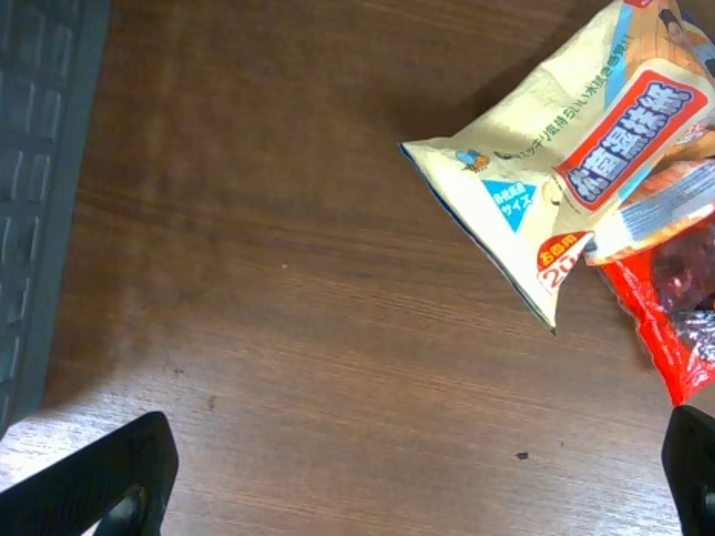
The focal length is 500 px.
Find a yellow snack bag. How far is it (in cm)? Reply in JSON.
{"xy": [639, 100], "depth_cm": 28.0}
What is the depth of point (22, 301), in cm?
28.9
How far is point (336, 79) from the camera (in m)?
0.327
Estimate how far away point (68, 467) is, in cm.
7.0
